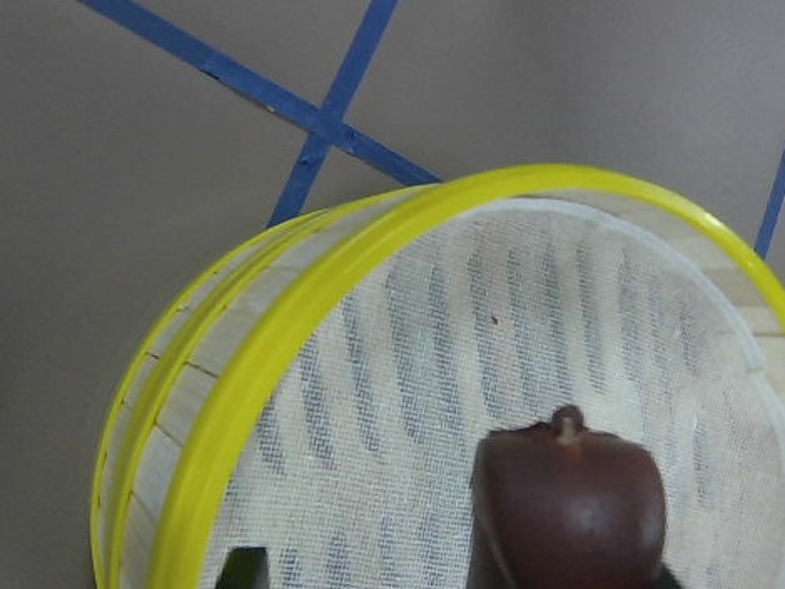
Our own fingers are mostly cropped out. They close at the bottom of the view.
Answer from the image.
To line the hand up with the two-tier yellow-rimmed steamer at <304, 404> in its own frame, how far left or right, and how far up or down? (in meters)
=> Move the gripper 0.032 m to the left and 0.025 m up.
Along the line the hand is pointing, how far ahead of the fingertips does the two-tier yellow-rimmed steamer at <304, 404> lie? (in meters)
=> Roughly 0.050 m ahead of the tips.
